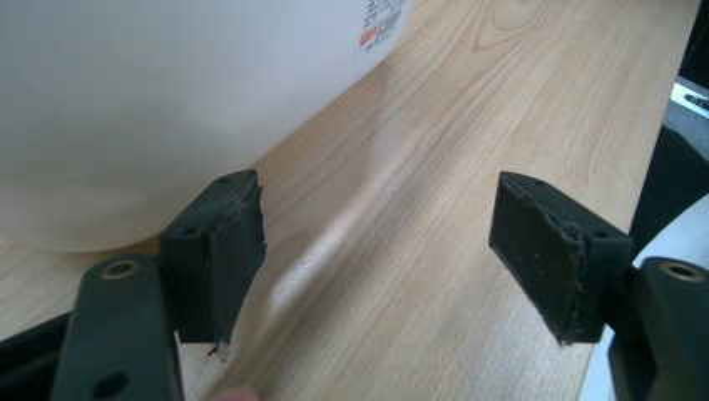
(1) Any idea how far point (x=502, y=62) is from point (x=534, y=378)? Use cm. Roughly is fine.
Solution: about 15 centimetres
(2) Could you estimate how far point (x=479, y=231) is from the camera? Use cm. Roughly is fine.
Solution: about 14 centimetres
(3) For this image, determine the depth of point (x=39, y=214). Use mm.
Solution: about 80 millimetres
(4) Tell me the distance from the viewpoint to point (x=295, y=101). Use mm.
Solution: about 119 millimetres
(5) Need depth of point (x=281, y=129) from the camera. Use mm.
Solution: about 125 millimetres
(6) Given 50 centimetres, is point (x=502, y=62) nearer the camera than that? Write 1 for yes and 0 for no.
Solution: 1
